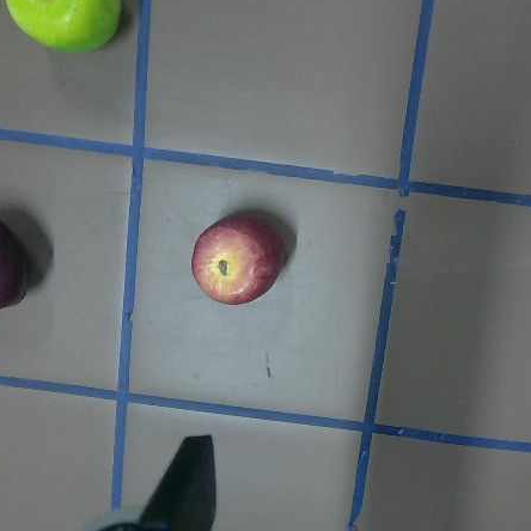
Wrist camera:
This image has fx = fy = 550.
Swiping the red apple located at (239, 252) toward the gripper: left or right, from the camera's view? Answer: Right.
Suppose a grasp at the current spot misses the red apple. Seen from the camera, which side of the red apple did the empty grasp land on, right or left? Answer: Right.
